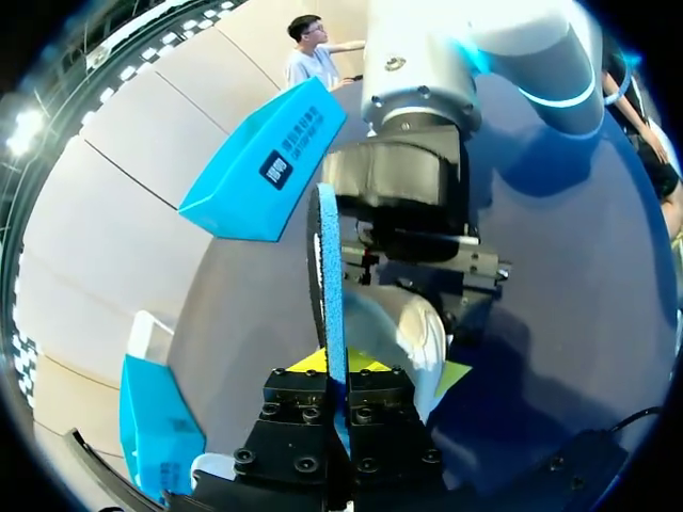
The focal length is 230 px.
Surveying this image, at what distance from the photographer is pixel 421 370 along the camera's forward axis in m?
0.105

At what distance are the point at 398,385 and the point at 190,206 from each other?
0.451 m

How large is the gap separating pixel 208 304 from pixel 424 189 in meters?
0.492

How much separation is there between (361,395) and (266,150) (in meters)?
0.372

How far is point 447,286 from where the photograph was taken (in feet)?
0.656

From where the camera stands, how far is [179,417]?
0.277 m

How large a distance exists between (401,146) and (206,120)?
201.7 centimetres

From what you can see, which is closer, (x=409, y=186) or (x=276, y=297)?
(x=409, y=186)

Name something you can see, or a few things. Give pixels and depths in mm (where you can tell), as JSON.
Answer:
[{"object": "insole", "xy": [332, 266], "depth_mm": 84}, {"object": "shoe", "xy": [412, 325]}]

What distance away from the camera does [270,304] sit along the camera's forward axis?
1.054 feet

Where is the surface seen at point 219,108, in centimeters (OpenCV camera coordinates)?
(-103.2, -130.6, 140.2)

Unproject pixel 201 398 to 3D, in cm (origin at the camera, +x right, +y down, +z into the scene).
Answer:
(-27.1, 26.9, 31.8)

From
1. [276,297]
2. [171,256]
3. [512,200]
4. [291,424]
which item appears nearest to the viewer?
[291,424]

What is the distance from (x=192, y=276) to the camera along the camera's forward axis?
141.2cm

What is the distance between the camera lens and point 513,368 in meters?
0.132

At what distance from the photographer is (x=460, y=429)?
0.432 ft

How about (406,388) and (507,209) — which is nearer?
(406,388)

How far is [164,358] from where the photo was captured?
1204 mm
